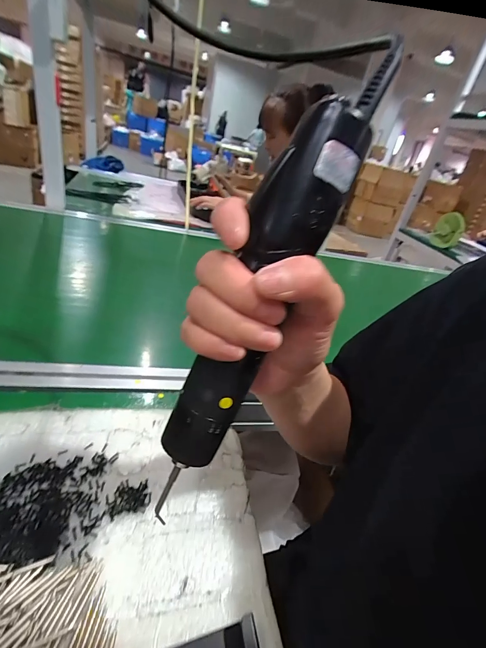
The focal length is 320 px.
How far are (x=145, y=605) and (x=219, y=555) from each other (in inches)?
2.31

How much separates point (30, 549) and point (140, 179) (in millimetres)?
1393

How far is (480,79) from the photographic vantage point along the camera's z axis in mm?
1655

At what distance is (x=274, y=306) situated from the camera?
151mm

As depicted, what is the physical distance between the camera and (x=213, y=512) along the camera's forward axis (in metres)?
0.278

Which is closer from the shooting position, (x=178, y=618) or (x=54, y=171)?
(x=178, y=618)

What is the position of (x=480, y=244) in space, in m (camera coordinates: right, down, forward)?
(1.450, -0.485, 1.983)

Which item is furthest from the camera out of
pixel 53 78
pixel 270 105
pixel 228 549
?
pixel 270 105

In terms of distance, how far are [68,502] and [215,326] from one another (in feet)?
0.710

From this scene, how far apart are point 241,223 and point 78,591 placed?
25.8 centimetres

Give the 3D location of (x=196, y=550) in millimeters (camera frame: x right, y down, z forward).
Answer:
(-36, 176, 252)

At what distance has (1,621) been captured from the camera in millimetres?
189

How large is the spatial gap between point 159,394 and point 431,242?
180.7 cm

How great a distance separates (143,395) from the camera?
0.387 m

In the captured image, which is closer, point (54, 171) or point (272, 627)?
point (272, 627)

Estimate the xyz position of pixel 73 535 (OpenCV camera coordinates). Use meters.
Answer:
(-0.127, 0.158, 0.244)

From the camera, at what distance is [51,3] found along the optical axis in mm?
620

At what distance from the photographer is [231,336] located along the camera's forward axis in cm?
15.4

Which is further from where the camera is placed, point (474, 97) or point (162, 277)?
point (474, 97)

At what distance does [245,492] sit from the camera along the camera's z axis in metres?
0.305

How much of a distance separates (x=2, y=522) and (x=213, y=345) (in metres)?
0.225

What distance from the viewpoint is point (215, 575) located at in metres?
0.241

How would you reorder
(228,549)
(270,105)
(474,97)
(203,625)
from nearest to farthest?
(203,625) < (228,549) < (270,105) < (474,97)
